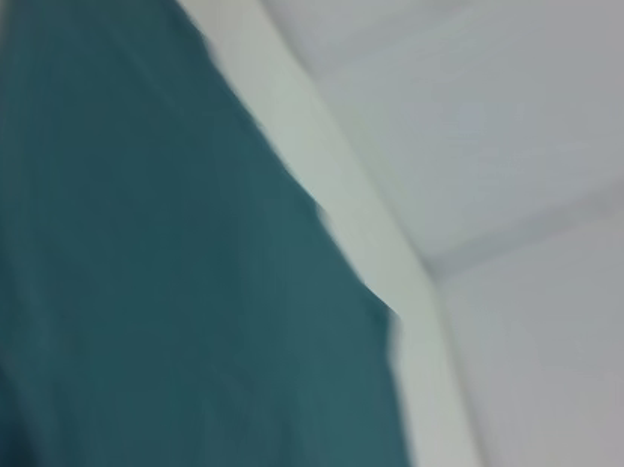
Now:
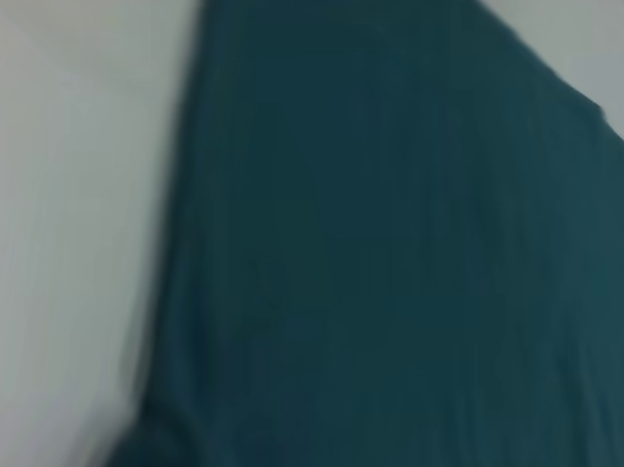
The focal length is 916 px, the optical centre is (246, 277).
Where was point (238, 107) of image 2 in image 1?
[25, 95]
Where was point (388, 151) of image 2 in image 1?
[146, 179]
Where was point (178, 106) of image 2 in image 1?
out of view
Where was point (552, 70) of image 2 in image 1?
[283, 164]
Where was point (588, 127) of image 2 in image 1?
[305, 218]
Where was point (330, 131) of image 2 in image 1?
[101, 145]
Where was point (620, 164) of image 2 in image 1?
[326, 256]
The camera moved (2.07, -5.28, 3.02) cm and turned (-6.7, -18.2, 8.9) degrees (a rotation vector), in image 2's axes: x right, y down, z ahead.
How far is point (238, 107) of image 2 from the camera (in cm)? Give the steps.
Match in image 1: (25, 95)
Lens distortion: small
With the camera's turn undone = (25, 95) rotated by (6.7, 18.2, -8.9) degrees = (284, 2)
Disparity in y = 2 - 107 = -105 px
Pixels from centre = 2 - 277 = -275 px
Depth = (focal length · move down - pixels from centre · move ahead) / disparity = (916 · (-5.28) - (-275) · 3.02) / (-105) = (-4836.48 - (-830.5)) / (-105) = -4005.98 / (-105) = 38.2 cm
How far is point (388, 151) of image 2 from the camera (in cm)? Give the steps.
Match in image 1: (146, 179)
Lens distortion: small
With the camera's turn undone = (146, 179) rotated by (6.7, 18.2, -8.9) degrees = (417, 60)
Disparity in y = 60 - 151 = -91 px
Pixels from centre = 60 - 277 = -217 px
Depth = (focal length · move down - pixels from centre · move ahead) / disparity = (916 · (-5.28) - (-217) · 3.02) / (-91) = (-4836.48 - (-655.34)) / (-91) = -4181.14 / (-91) = 45.9 cm
